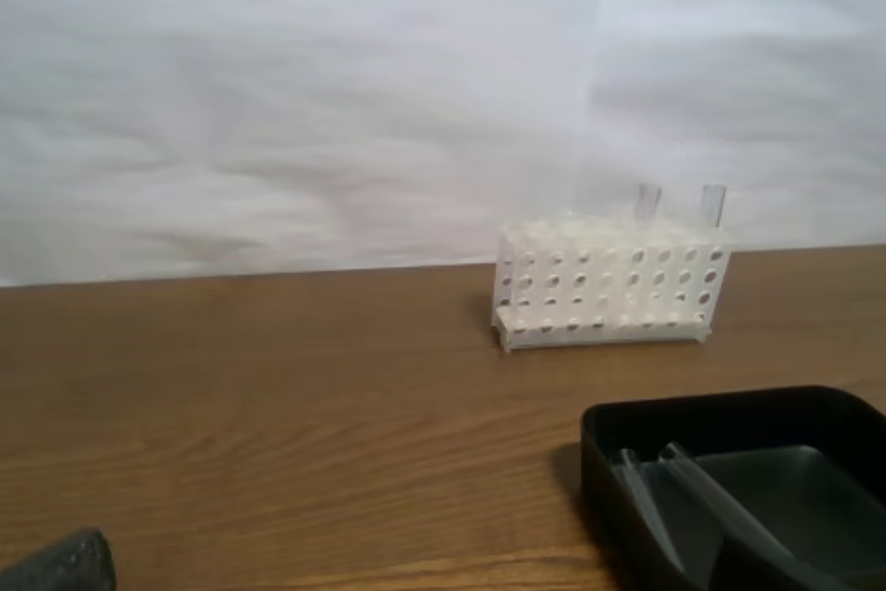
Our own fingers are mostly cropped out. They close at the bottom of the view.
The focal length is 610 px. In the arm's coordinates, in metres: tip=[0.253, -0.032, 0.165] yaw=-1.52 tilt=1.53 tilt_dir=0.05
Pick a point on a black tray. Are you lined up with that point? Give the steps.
Black tray: at (864, 502)
Going straight down, the gripper lands: below the picture
Offset right in the picture: about 0.261 m
Offset up in the picture: about 0.204 m
Picture right, in the arm's axes = (cos(yaw), sin(yaw)) = (cos(-1.52), sin(-1.52)) = (0.051, -0.999)
Picture up, in the arm's axes = (-sin(yaw), cos(yaw)) = (0.999, 0.051)
Move = offset right * picture right + offset up * picture up = 0.261 * (0.051, -0.999) + 0.204 * (0.999, 0.051) = (0.217, -0.250) m
Goal = tip + move = (0.253, -0.032) + (0.217, -0.250) = (0.470, -0.282) m
Length of the move = sqrt(0.217^2 + (-0.250)^2) = 0.331 m
Lined up (within 0.02 m)? 0.331 >= 0.02, so no
